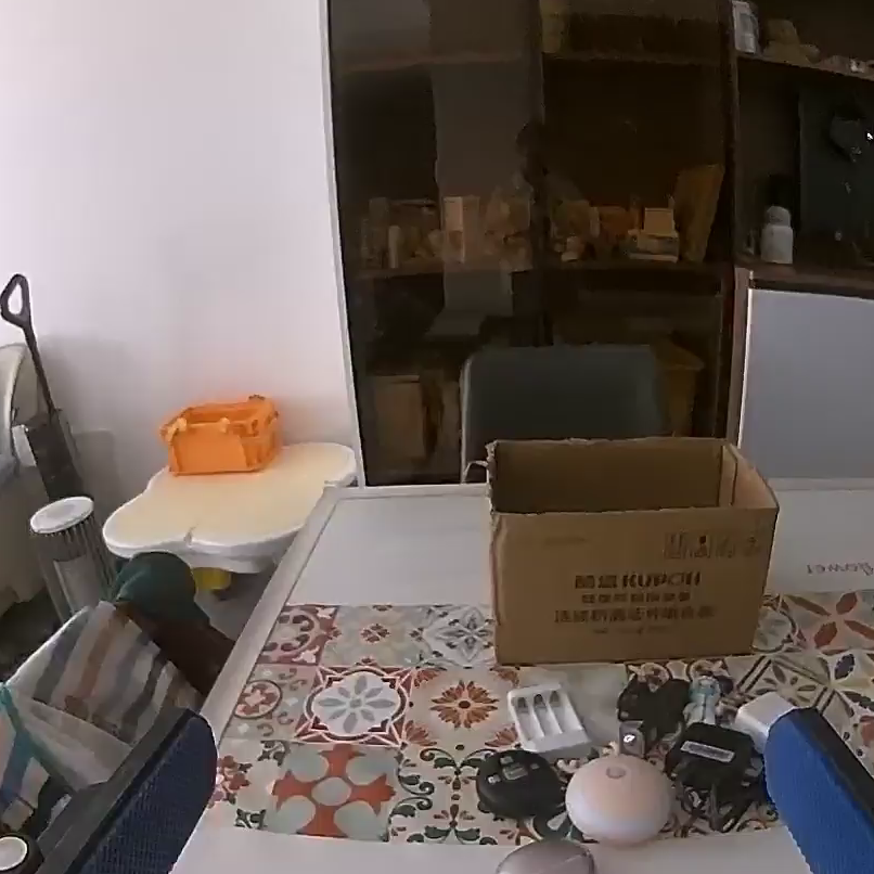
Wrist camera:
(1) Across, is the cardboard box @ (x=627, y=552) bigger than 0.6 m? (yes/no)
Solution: No.
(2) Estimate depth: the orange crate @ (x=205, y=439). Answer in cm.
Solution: Roughly 162.0 cm.
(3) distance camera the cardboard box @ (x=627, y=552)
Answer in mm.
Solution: Roughly 503 mm.
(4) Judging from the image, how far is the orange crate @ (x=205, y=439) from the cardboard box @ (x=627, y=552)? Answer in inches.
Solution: Roughly 56.0 in.
